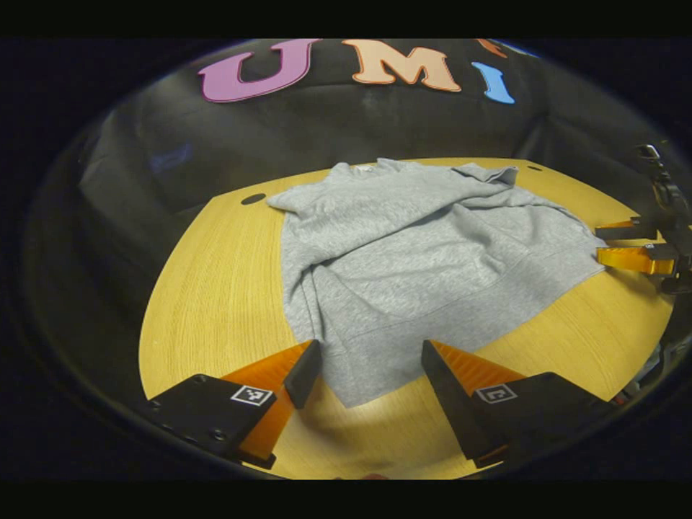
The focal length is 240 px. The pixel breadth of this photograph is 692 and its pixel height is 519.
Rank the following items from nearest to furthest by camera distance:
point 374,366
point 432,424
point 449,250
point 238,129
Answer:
point 432,424 → point 374,366 → point 449,250 → point 238,129

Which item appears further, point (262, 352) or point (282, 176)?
point (282, 176)

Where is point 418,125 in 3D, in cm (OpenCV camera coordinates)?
(19.9, -45.2, 54.4)

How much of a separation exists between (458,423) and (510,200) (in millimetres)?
359

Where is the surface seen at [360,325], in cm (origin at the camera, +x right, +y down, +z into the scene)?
(1.0, 5.5, 16.3)

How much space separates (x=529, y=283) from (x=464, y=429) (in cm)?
17.2

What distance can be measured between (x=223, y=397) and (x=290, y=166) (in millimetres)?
643

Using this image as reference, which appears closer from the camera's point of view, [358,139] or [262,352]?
[262,352]

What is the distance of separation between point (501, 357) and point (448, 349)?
0.191ft

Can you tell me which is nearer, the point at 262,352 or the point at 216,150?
the point at 262,352

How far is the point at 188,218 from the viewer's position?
555 millimetres

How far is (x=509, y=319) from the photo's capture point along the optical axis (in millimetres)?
146

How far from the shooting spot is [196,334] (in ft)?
0.587

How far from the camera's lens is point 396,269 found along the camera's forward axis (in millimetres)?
212

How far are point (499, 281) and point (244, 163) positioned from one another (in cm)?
63.0

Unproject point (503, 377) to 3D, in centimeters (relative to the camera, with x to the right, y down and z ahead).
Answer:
(6.9, 6.0, 7.2)

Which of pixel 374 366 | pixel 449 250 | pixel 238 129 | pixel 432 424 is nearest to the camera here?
pixel 432 424

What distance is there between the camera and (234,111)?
0.420 m

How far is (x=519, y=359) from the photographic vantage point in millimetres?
117

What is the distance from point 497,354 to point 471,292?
67 millimetres

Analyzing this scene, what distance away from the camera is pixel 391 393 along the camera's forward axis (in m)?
0.121

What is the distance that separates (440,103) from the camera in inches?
19.00

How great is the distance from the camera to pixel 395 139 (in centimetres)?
58.3
